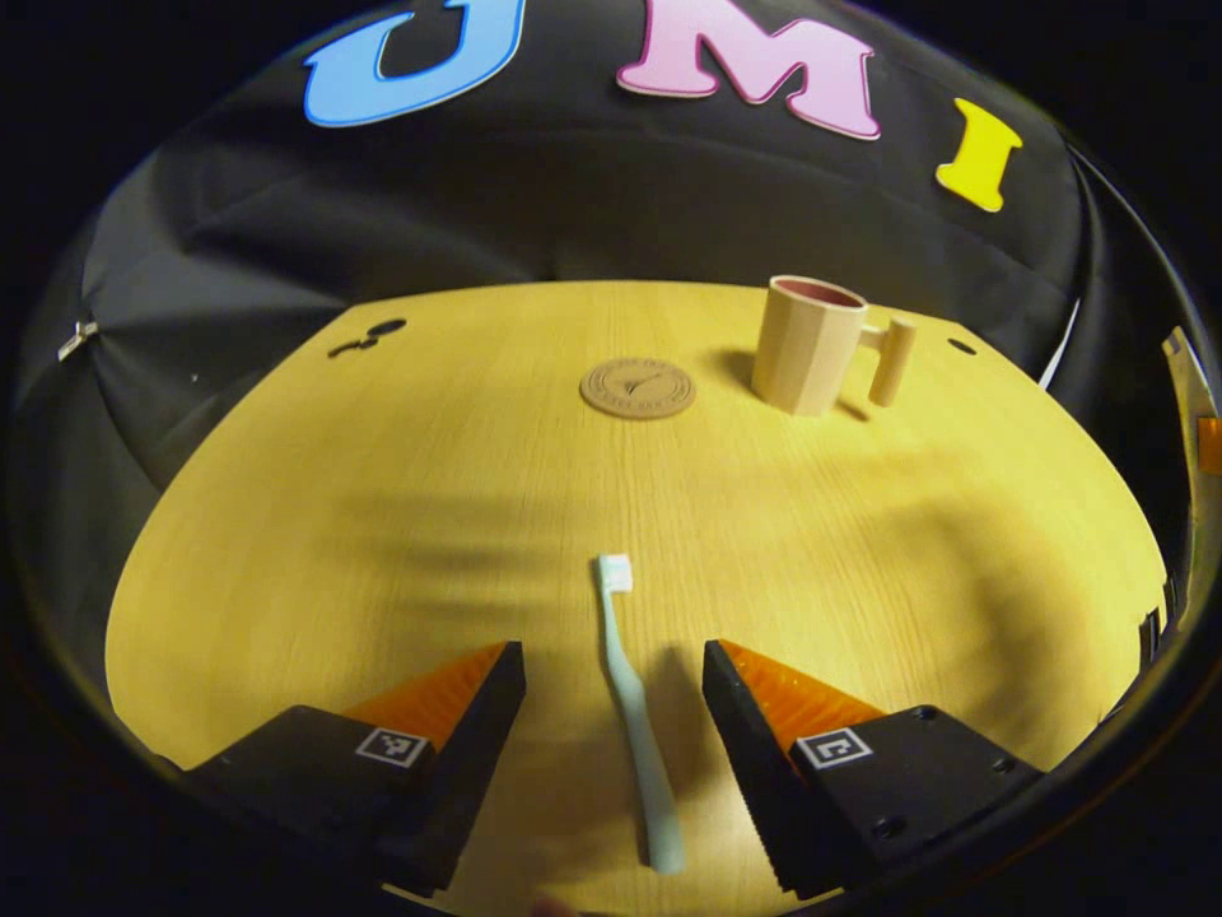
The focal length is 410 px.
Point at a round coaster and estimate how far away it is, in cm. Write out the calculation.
Pixel: (643, 390)
Edges: (581, 388), (694, 388)
Size in pixels = 694 - 581 = 113 px
Actual size ≈ 9.0 cm
Depth = focal length × actual size / size in pixels = 410 × 9.0 / 113 = 32.7 cm
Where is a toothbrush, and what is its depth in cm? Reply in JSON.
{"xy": [614, 575], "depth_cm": 18.3}
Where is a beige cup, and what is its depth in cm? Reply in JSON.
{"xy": [812, 333], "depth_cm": 23.7}
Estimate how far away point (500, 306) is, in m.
0.478
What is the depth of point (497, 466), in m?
0.249
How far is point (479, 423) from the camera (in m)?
0.283
